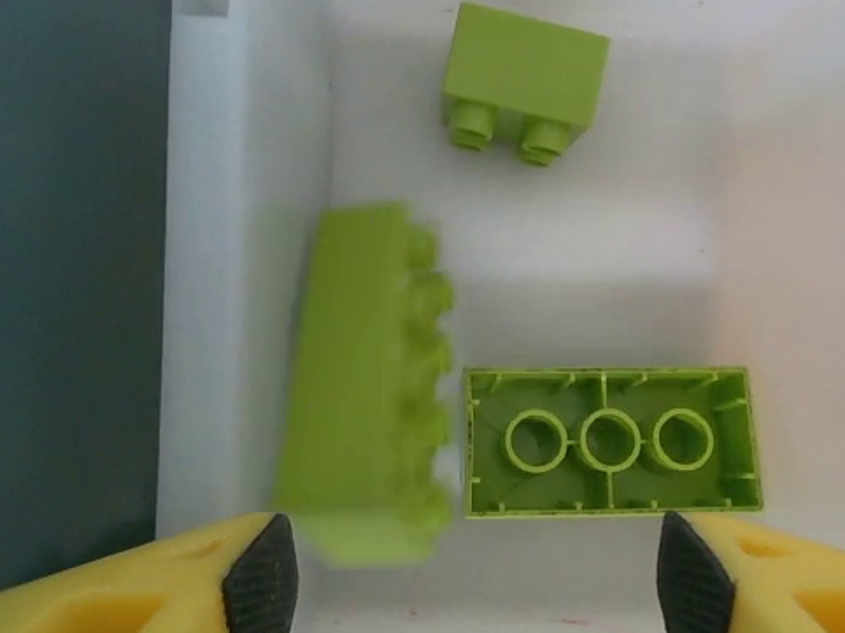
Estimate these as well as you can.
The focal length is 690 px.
Input: To blur out the others for privacy, which half of the image can stay sharp, right or left?
Output: left
Input: If the image were rotated by two quarter turns, would the others sit on the right or left?
Output: left
Input: Facing the lens head-on, would the white bin near (833, 218) be off to your right or left?
Output: left
